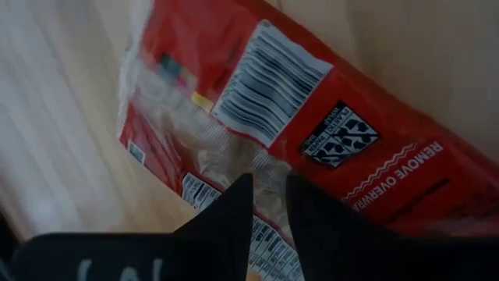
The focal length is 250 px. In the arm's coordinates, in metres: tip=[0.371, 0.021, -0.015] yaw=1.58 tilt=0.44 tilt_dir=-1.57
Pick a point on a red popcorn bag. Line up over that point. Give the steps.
Red popcorn bag: pixel (313, 101)
Where the gripper would land: (274, 187)
Error right in the picture ≈ 0.016 m
Error up in the picture ≈ 0.041 m
Picture right, in the arm's axes = (cos(yaw), sin(yaw)) = (cos(1.58), sin(1.58)) = (-0.009, 1.000)
Picture up, in the arm's axes = (-sin(yaw), cos(yaw)) = (-1.000, -0.009)
Move = error right * picture right + error up * picture up = 0.016 * (-0.009, 1.000) + 0.041 * (-1.000, -0.009) = (-0.041, 0.016) m
Goal = tip + move = (0.371, 0.021) + (-0.041, 0.016) = (0.330, 0.037) m
Distance to move = sqrt((-0.041)^2 + 0.016^2) = 0.044 m
Already lined up (within 0.02 m)? 0.044 >= 0.02, so no
